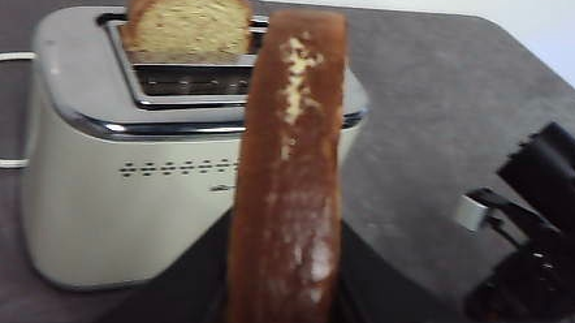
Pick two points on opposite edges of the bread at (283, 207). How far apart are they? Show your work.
Real size ≈ 1.6 cm
Edge pixels: (234, 205), (339, 210)
Size in pixels = √((339 - 234)² + (210 - 205)²) = 105 px
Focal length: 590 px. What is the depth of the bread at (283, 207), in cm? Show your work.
Depth = focal length × real size / size in pixels = 590 × 1.6 / 105 = 9.0 cm
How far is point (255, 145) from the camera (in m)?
0.092
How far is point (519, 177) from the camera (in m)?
0.476
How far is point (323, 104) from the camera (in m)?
0.094
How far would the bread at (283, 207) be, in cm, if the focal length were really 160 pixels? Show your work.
Depth = focal length × real size / size in pixels = 160 × 1.6 / 105 = 2.4 cm
